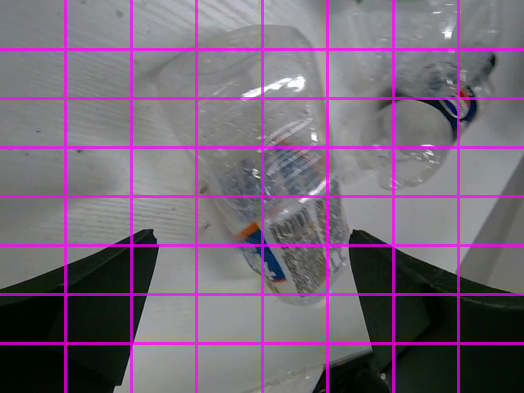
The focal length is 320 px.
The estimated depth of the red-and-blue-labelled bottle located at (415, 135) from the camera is 0.22 m.
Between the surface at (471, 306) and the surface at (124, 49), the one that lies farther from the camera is the surface at (124, 49).
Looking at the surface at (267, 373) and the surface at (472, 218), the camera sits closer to the surface at (267, 373).
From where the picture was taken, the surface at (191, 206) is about 0.20 m away.
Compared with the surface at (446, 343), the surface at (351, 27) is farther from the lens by 0.14 m.
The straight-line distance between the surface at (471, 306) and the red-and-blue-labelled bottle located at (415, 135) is 0.19 m.
